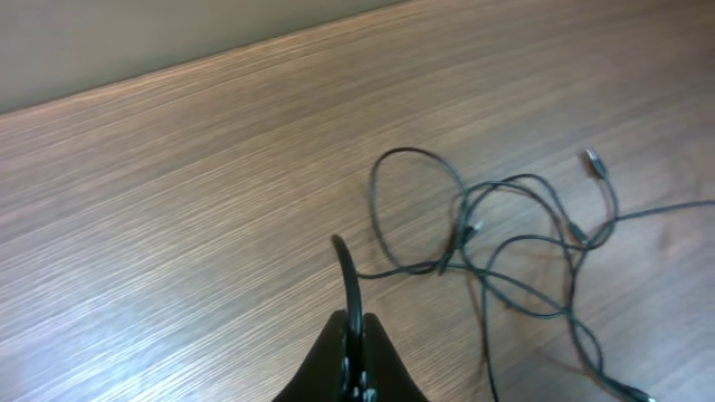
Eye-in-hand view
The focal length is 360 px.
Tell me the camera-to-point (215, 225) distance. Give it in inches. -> Roughly 12.3 in.
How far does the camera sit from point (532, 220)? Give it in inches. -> 14.2 in from the camera.
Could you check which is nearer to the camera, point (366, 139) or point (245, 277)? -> Going with point (245, 277).
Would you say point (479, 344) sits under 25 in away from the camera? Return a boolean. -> true
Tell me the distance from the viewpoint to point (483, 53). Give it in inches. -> Somewhere near 16.3 in.
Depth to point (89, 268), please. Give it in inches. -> The camera is 11.3 in from point (89, 268).
